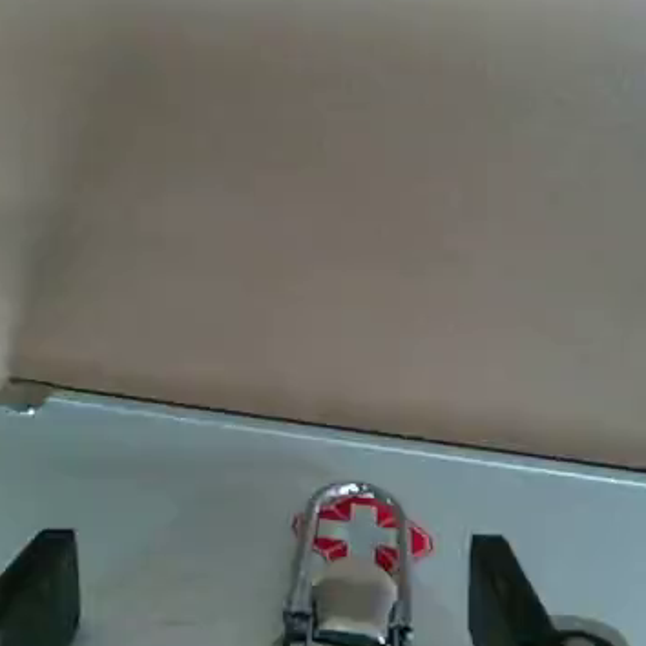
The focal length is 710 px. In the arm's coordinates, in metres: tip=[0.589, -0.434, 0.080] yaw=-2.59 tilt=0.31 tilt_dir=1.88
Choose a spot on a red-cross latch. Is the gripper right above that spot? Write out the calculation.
Red-cross latch: pixel (351, 557)
Spot straight below the gripper: (311, 375)
Offset right in the image ~ 0.016 m
Offset up in the image ~ -0.008 m
Image right, in the arm's axes = (cos(yaw), sin(yaw)) = (cos(-2.59), sin(-2.59)) = (-0.852, -0.524)
Image up, in the arm's axes = (-sin(yaw), cos(yaw)) = (0.524, -0.852)
Move = offset right * image right + offset up * image up = 0.016 * (-0.852, -0.524) + (-0.008) * (0.524, -0.852) = (-0.018, -0.002) m
Target = tip + move = (0.589, -0.434) + (-0.018, -0.002) = (0.571, -0.436) m
Distance to move = sqrt((-0.018)**2 + (-0.002)**2) = 0.018 m
Lined up (within 0.02 m)? 0.018 < 0.02, so yes
